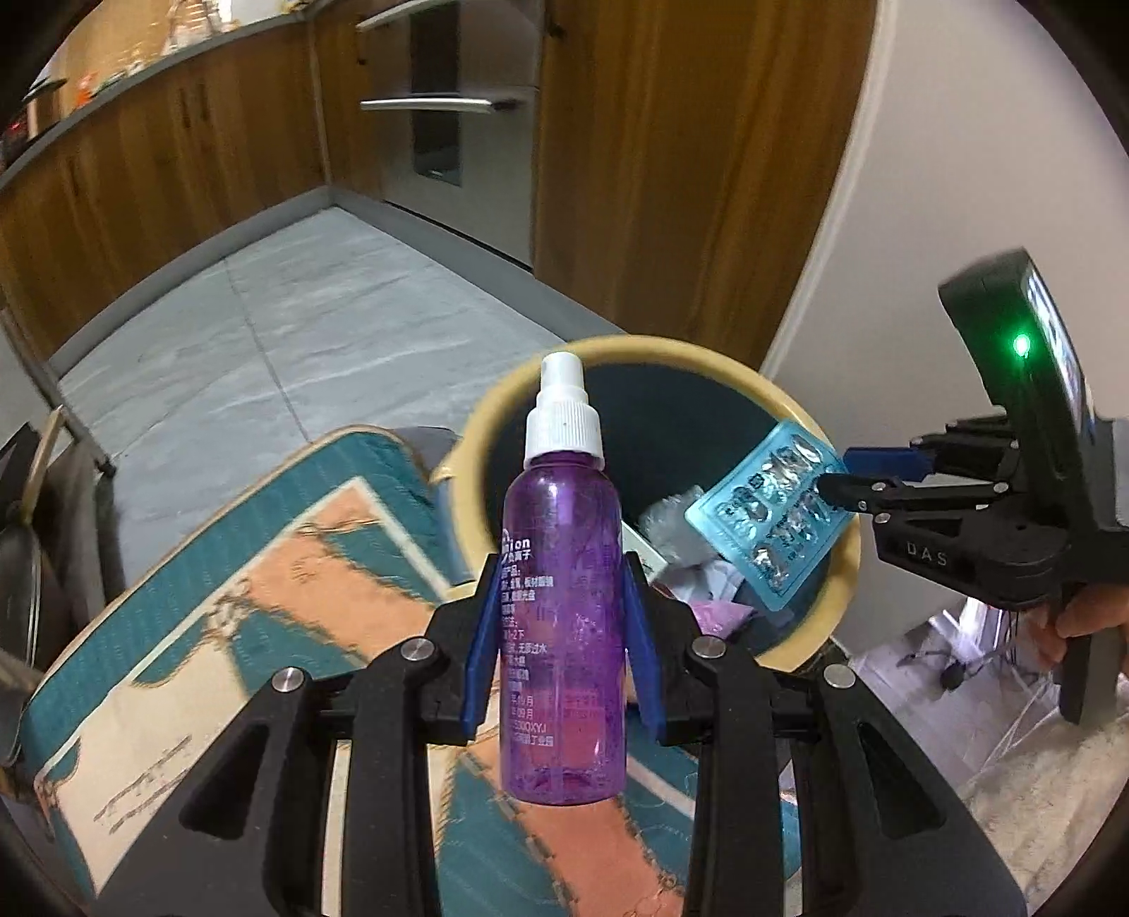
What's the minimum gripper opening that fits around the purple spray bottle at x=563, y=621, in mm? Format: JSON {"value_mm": 31}
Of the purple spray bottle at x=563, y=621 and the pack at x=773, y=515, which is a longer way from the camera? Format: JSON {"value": "pack"}
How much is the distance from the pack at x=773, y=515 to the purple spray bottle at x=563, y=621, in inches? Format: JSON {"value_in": 5.8}
